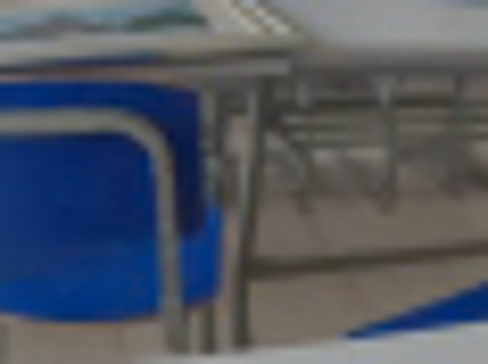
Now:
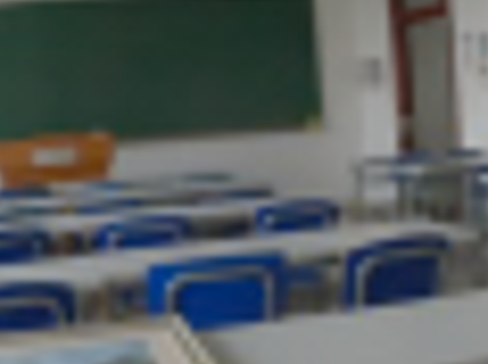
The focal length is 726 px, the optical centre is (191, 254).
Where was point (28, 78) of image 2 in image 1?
out of view
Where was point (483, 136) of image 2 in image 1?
out of view
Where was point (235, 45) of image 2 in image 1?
out of view
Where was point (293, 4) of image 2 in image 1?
out of view
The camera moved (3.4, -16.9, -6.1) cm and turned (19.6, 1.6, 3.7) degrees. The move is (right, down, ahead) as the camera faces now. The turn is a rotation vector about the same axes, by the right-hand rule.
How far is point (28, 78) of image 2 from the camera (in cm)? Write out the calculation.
Match in image 1: out of view, so can't triangulate
Depth by eye ≈ 668.4 cm
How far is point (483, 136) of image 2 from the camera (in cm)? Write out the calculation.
Match in image 1: out of view, so can't triangulate
Depth by eye ≈ 555.5 cm
